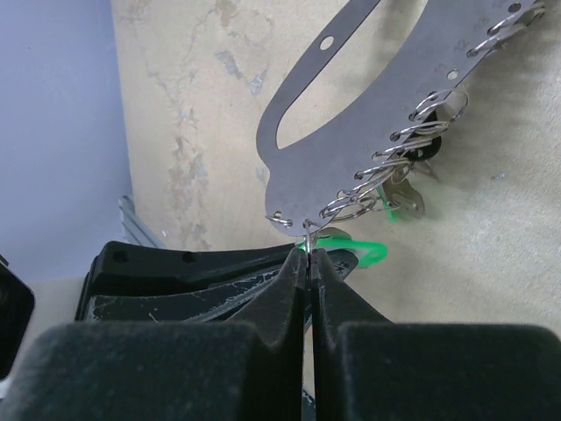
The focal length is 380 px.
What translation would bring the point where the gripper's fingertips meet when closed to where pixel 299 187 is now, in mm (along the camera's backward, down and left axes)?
(-11, -27, 3)

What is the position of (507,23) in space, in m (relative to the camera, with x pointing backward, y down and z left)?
(-0.126, -0.065, -0.078)

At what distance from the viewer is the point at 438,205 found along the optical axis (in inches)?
7.44

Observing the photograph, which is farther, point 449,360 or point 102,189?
point 102,189

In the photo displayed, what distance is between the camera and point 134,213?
0.624 metres

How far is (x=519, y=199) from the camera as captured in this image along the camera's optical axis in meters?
0.157

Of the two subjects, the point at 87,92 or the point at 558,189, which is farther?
the point at 87,92

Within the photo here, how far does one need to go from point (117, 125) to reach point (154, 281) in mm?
468

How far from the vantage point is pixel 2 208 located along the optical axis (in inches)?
21.30

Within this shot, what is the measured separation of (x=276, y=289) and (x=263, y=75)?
217mm

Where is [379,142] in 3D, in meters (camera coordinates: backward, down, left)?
(-0.141, -0.025, -0.037)

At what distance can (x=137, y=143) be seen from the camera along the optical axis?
0.534 meters

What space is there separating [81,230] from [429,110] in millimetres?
606

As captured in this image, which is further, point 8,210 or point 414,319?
point 8,210

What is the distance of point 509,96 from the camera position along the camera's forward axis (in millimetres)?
151

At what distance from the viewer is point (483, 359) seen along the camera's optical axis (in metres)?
0.030

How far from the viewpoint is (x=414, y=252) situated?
0.208 metres

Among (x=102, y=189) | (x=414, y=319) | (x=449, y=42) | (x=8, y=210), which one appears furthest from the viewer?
(x=102, y=189)

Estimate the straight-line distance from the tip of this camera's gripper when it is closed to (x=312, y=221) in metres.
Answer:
0.014

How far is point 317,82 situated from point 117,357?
22.8cm

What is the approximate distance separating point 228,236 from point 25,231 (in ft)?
1.191

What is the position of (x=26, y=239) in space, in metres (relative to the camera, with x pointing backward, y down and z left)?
(-0.575, 0.043, 0.364)

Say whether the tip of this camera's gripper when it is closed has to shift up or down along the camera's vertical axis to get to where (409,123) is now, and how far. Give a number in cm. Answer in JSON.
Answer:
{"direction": "up", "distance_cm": 5.0}

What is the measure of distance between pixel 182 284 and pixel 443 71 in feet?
0.480

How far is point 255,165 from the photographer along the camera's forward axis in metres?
0.316

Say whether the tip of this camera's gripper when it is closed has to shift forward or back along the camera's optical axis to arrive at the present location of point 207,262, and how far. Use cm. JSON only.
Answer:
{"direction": "forward", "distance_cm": 4.3}

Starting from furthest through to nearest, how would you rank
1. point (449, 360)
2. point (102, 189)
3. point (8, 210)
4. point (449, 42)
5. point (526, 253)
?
point (102, 189) → point (8, 210) → point (526, 253) → point (449, 42) → point (449, 360)
